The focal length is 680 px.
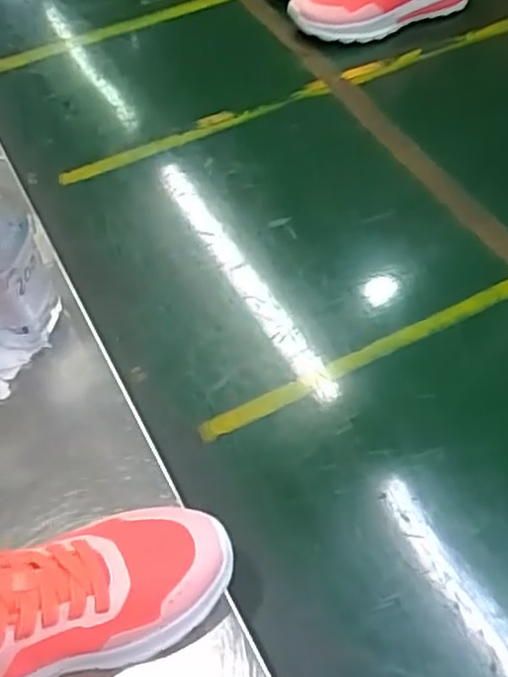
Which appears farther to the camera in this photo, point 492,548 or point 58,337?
point 58,337

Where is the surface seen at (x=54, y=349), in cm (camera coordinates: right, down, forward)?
(-16.6, 0.9, 57.9)

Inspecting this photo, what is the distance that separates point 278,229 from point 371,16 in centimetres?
34.1

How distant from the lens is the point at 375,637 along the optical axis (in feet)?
1.50

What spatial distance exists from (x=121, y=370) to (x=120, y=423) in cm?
6.8

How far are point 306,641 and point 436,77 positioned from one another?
0.79 meters

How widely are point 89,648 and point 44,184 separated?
1.590 ft

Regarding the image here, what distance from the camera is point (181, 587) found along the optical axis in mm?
407

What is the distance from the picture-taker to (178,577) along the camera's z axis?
410mm

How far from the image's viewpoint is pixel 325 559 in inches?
19.14

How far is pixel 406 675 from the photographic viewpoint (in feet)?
1.45

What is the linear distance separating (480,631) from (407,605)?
0.05 metres

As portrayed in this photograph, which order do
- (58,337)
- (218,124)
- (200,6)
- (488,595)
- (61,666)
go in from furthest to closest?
1. (200,6)
2. (218,124)
3. (58,337)
4. (488,595)
5. (61,666)

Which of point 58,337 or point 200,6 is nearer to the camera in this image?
point 58,337

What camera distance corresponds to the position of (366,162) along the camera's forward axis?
718 mm

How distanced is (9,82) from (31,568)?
0.64 m

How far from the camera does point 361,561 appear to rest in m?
0.48

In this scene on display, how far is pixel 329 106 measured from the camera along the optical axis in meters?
0.78

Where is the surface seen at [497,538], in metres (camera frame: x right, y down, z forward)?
(0.176, 0.144, 0.488)

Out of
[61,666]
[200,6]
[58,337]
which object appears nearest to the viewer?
[61,666]

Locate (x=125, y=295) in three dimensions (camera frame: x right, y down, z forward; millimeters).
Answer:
(-119, -40, 636)

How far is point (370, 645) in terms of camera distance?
0.45 meters

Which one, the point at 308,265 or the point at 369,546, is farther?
the point at 308,265
